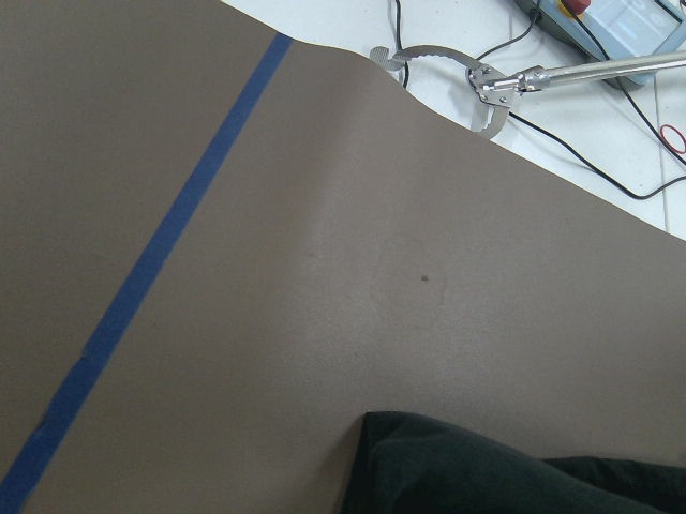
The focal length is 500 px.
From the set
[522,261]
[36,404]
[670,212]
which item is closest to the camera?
[36,404]

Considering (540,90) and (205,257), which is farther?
(540,90)

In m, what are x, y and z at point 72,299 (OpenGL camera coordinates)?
(-0.106, -0.015, -0.194)

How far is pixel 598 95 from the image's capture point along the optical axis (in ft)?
1.905

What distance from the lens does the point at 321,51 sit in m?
0.298

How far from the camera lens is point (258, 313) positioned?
0.712 feet

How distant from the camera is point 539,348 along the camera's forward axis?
0.260m

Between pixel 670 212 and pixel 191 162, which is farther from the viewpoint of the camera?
pixel 670 212

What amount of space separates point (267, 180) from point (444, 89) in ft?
1.007

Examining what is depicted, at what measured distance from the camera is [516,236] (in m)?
0.289

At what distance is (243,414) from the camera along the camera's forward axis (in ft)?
0.646

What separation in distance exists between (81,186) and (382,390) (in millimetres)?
158

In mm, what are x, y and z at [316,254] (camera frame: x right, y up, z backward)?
(-13, 3, -240)

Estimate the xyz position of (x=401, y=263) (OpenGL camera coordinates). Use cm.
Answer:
(2.9, -0.2, -25.4)

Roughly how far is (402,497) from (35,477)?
13.4cm

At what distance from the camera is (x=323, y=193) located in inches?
10.09

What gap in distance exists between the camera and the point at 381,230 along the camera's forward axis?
258mm

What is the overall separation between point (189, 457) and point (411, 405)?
0.096m

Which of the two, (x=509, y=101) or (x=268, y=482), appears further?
(x=509, y=101)

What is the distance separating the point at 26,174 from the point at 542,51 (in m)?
0.562

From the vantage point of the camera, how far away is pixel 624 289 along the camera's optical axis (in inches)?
11.83

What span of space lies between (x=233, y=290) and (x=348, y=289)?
0.054 metres

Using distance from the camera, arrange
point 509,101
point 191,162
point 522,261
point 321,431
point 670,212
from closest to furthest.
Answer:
point 321,431, point 191,162, point 522,261, point 509,101, point 670,212
